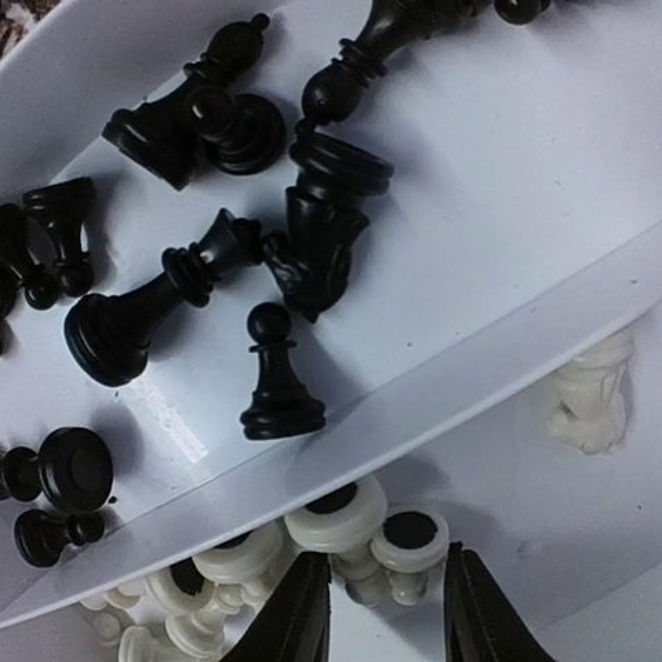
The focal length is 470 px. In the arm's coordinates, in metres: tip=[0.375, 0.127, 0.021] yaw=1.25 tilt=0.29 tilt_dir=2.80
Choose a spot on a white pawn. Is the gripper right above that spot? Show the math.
White pawn: pixel (413, 541)
Where the gripper would land: (387, 571)
Error right in the image ≈ 0.004 m
Error up in the image ≈ 0.012 m
Image right, in the arm's axes = (cos(yaw), sin(yaw)) = (cos(1.25), sin(1.25)) = (0.315, 0.949)
Image up, in the arm's axes = (-sin(yaw), cos(yaw)) = (-0.949, 0.315)
Move = error right * image right + error up * image up = 0.004 * (0.315, 0.949) + 0.012 * (-0.949, 0.315) = (-0.010, 0.008) m
Target = tip + move = (0.375, 0.127) + (-0.010, 0.008) = (0.365, 0.135) m
Length of the move = sqrt((-0.010)^2 + 0.008^2) = 0.013 m
Lined up (within 0.02 m)? 0.013 < 0.02, so yes
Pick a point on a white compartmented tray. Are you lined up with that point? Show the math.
White compartmented tray: pixel (584, 155)
Where the gripper would land: (387, 571)
Error right in the image ≈ 0.038 m
Error up in the image ≈ 0.086 m
Image right, in the arm's axes = (cos(yaw), sin(yaw)) = (cos(1.25), sin(1.25)) = (0.315, 0.949)
Image up, in the arm's axes = (-sin(yaw), cos(yaw)) = (-0.949, 0.315)
Move = error right * image right + error up * image up = 0.038 * (0.315, 0.949) + 0.086 * (-0.949, 0.315) = (-0.070, 0.063) m
Target = tip + move = (0.375, 0.127) + (-0.070, 0.063) = (0.305, 0.190) m
Length of the move = sqrt((-0.070)^2 + 0.063^2) = 0.094 m
Lined up (within 0.02 m)? 0.094 >= 0.02, so no
